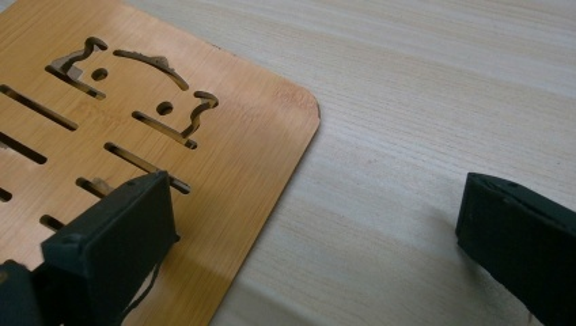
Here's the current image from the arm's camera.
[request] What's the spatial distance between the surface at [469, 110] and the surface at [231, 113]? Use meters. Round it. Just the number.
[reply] 0.09
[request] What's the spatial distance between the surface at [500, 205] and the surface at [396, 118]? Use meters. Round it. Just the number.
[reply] 0.06
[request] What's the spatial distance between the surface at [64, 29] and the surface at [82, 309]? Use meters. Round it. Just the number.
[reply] 0.11
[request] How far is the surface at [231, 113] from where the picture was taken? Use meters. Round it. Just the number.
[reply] 0.11
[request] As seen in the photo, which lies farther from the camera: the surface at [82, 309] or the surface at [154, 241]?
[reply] surface at [154, 241]
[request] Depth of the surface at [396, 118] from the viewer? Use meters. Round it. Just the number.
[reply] 0.12
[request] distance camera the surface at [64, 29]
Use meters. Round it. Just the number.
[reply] 0.11
